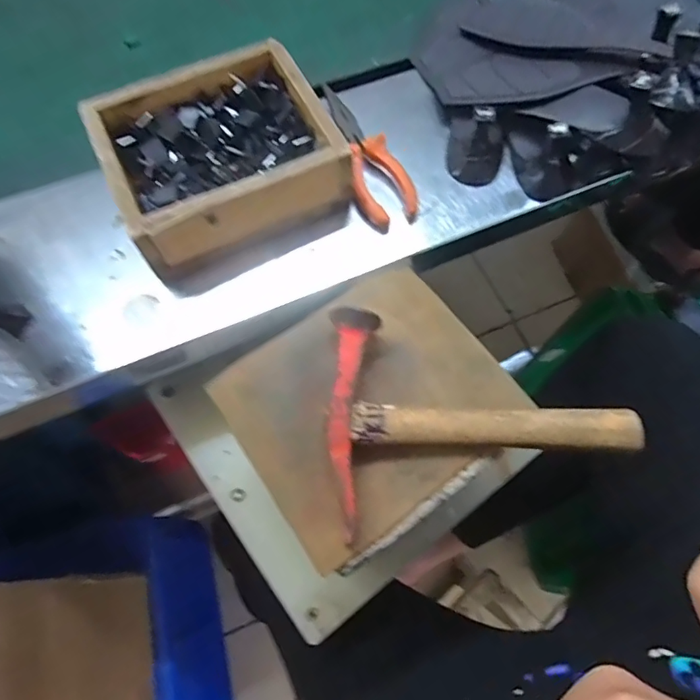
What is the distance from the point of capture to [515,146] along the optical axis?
471mm

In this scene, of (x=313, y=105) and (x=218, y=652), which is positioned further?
(x=218, y=652)

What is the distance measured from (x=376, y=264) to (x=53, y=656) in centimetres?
52.7

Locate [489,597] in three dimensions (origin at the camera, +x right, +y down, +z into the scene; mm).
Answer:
(221, 390, 796)

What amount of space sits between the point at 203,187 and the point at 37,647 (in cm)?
48.0

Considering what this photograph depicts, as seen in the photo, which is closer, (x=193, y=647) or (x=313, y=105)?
(x=313, y=105)

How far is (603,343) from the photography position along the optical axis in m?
0.57

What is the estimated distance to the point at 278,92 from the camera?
43.8 cm

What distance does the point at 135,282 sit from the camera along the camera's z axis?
42.0 centimetres

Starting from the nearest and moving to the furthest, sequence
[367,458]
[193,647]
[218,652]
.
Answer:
[367,458] < [193,647] < [218,652]

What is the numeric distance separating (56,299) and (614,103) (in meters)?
0.49

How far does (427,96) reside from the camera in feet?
1.62

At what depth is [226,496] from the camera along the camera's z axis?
1.539 ft

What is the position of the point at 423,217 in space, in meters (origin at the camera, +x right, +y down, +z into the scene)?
(0.067, -0.120, 0.457)

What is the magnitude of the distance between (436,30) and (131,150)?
0.34 meters

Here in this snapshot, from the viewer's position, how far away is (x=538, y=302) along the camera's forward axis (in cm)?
128.7

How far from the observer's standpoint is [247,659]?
3.205ft

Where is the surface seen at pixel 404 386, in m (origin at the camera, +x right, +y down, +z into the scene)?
(0.037, 0.025, 0.348)

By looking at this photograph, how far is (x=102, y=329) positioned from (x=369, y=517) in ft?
0.85

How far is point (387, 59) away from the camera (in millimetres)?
534

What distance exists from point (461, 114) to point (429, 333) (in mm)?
235

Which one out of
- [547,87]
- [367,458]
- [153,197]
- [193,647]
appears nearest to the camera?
[367,458]

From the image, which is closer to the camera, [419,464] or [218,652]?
[419,464]
